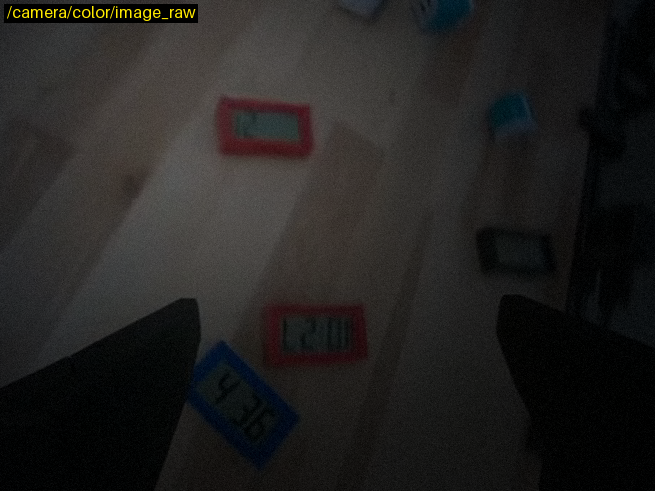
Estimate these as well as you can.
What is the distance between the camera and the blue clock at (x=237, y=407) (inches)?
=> 10 in
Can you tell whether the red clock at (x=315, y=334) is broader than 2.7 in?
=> nope
